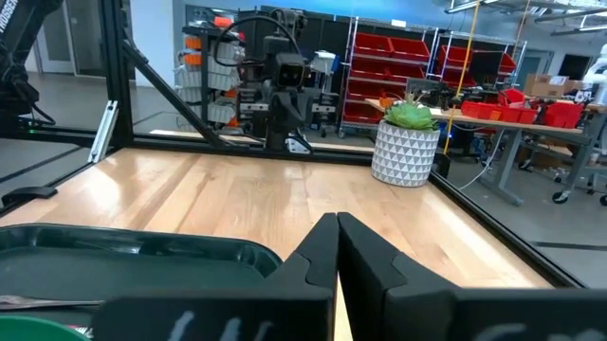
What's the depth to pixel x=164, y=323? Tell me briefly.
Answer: Close to 4 cm.
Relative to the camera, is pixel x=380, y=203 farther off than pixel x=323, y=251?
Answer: Yes
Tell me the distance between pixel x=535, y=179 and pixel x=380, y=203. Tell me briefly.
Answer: Just about 388 cm.
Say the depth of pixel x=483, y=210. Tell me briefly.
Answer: Pixel x=483, y=210 sits about 54 cm away.
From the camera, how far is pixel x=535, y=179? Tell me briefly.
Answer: I'd say 351 cm.
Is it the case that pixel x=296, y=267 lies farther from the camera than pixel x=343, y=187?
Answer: No
